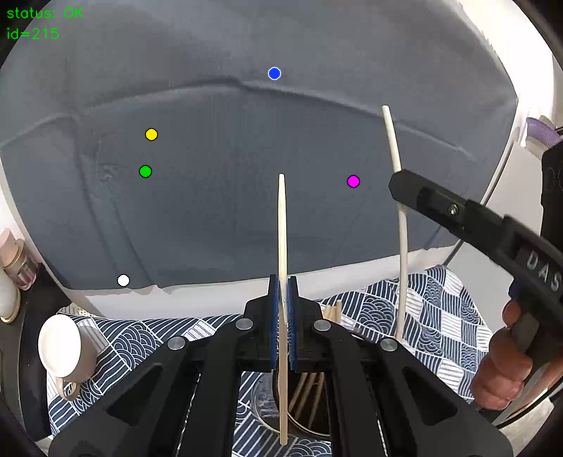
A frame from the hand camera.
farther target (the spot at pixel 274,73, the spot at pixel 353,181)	the spot at pixel 353,181
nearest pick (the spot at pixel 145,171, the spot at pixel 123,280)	the spot at pixel 145,171
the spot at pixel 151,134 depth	177 mm
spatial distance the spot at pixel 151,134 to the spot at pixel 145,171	45 mm
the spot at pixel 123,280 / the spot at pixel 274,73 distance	379 mm
